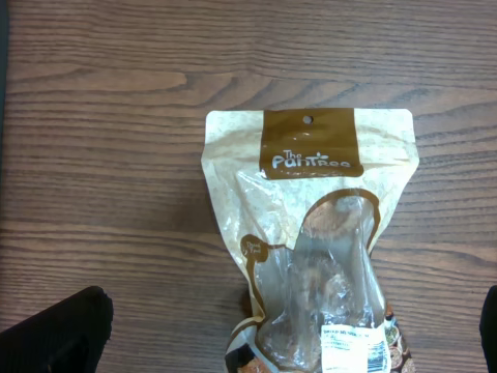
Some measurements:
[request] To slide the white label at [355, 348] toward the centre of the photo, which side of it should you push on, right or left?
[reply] Right
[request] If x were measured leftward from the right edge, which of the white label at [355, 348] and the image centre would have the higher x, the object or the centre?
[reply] The centre
